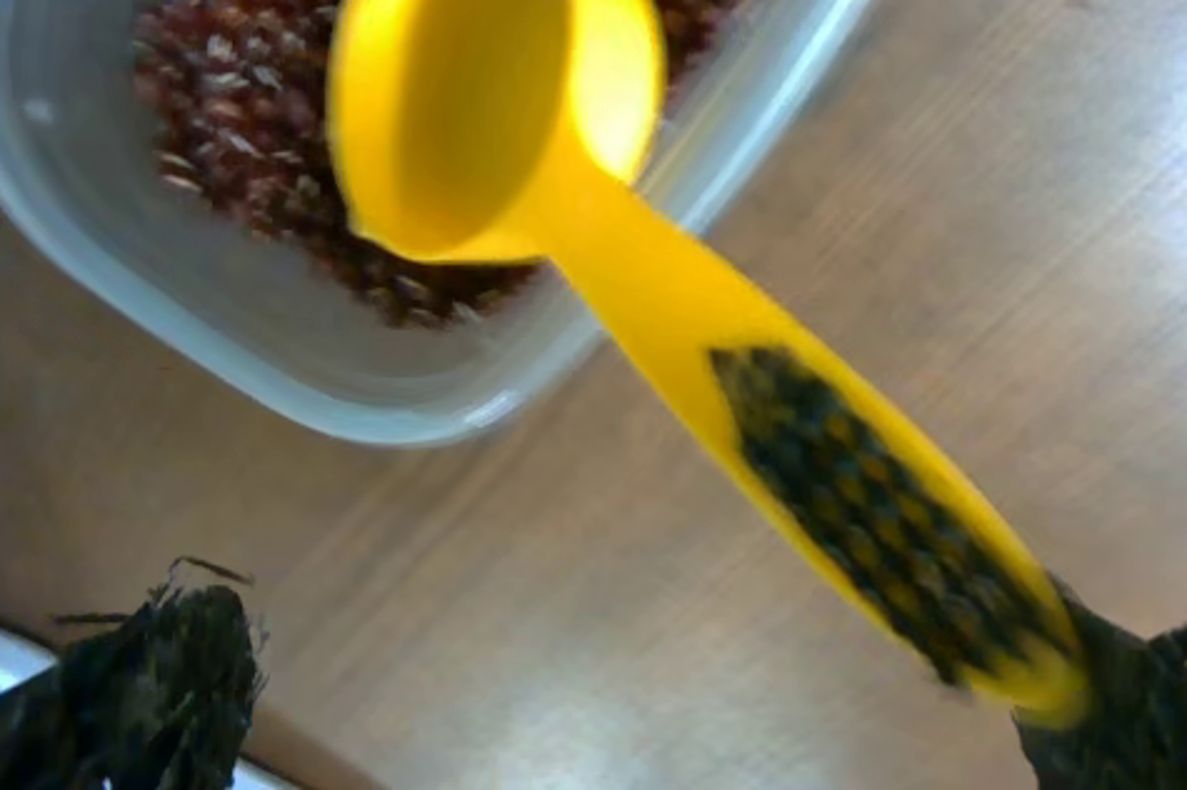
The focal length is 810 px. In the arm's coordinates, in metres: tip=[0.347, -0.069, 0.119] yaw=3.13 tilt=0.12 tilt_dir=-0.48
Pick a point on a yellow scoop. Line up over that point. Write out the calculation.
Yellow scoop: pixel (498, 38)
Spot straight below the gripper: (698, 296)
Offset right in the picture ≈ -0.032 m
Offset up in the picture ≈ 0.064 m
Picture right, in the arm's axes = (cos(yaw), sin(yaw)) = (cos(3.13), sin(3.13)) = (-1.000, 0.012)
Picture up, in the arm's axes = (-sin(yaw), cos(yaw)) = (-0.012, -1.000)
Move = offset right × picture right + offset up × picture up = -0.032 × (-1.000, 0.012) + 0.064 × (-0.012, -1.000) = (0.031, -0.064) m
Goal = tip + move = (0.347, -0.069) + (0.031, -0.064) = (0.378, -0.133) m
Length of the move = √(0.031² + (-0.064)²) = 0.071 m
Lined up to begin with (within 0.02 m)? 0.071 ≥ 0.02, so no
